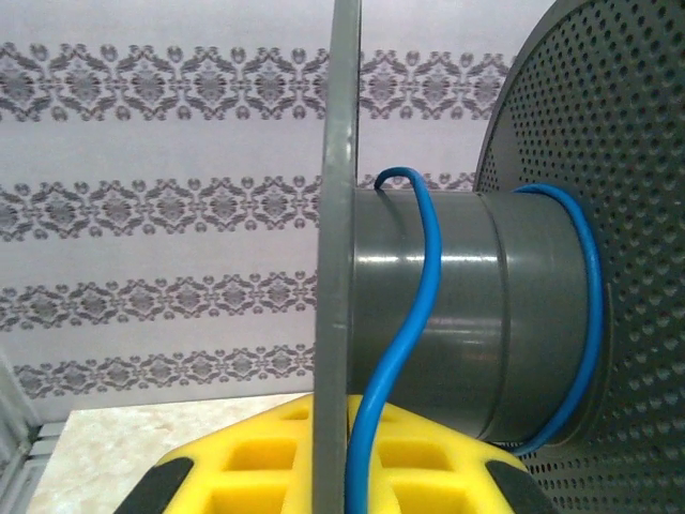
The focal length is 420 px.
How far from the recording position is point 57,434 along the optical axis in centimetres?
62.7

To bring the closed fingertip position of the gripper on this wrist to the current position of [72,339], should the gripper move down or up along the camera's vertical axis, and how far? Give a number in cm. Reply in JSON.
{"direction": "down", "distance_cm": 7.4}

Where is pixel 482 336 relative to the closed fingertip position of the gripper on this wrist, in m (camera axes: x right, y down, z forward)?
(0.038, -0.014, 0.018)

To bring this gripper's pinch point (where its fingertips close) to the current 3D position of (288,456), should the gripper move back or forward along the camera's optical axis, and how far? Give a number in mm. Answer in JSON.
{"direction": "back", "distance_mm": 21}

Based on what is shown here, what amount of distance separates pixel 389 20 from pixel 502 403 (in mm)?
411

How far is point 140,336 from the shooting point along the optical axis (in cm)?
58.6

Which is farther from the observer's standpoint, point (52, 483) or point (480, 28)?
point (52, 483)

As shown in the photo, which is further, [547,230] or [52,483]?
[52,483]

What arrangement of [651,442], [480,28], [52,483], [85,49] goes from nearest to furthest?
[651,442] → [85,49] → [480,28] → [52,483]

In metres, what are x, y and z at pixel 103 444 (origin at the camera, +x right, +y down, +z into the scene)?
(-0.334, 0.265, 0.600)

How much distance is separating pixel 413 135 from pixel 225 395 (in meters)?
0.487

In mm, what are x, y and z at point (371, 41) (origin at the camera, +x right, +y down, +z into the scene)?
(37, -223, 425)

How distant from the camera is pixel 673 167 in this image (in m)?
0.087

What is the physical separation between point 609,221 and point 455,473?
0.261 feet

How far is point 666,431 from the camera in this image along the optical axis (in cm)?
8.9

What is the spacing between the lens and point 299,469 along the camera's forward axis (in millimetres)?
62

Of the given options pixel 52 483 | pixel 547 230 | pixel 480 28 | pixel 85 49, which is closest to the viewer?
pixel 547 230

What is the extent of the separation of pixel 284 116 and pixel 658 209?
0.410 metres

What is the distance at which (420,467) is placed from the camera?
0.073 metres

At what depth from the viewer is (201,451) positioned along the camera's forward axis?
0.217 ft

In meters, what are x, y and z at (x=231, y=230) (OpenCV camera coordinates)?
(-0.127, -0.037, 0.518)

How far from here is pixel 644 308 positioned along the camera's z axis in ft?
0.308

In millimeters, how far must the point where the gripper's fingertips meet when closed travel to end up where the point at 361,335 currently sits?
22

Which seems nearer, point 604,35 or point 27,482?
point 604,35

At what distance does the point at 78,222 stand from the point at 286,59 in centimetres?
29.9

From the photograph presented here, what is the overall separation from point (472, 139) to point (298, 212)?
226 millimetres

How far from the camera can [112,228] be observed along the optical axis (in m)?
0.492
